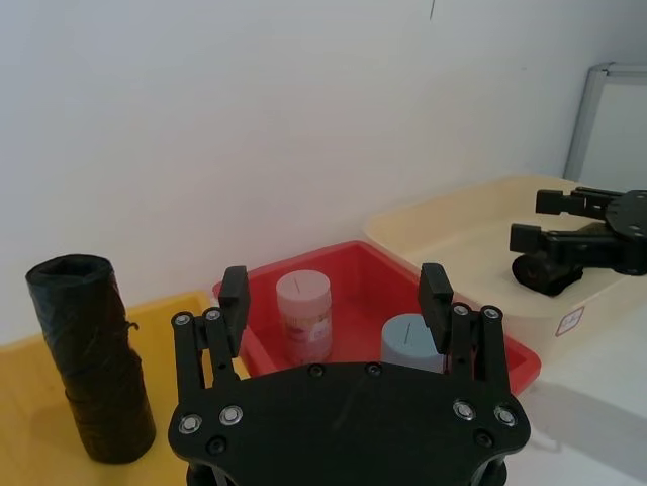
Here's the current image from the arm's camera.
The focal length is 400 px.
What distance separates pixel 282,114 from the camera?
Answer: about 45.5 centimeters
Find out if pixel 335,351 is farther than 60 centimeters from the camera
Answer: no
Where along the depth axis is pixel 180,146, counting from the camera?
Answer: about 41.2 centimeters
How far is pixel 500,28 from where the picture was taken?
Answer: about 56.9 centimeters
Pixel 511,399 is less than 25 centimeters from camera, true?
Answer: yes
